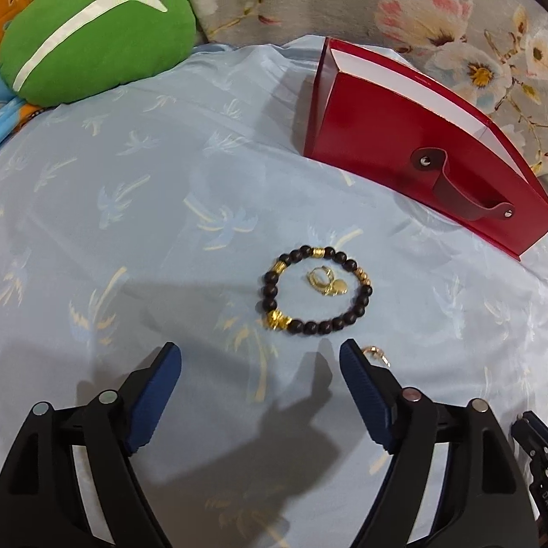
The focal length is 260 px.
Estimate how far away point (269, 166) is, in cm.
19.7
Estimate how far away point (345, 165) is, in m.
0.204
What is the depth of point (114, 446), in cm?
5.0
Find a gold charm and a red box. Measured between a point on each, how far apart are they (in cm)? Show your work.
Gold charm: pixel (329, 286), depth ≈ 14.9 cm
Red box: pixel (383, 122), depth ≈ 15.8 cm
Difference across the image ≈ 13.5 cm
Depth difference = 15.8 - 14.9 = 0.9 cm
Total distance = √(difference across the image² + depth difference²) = √(13.5² + 0.9²) = 13.5 cm
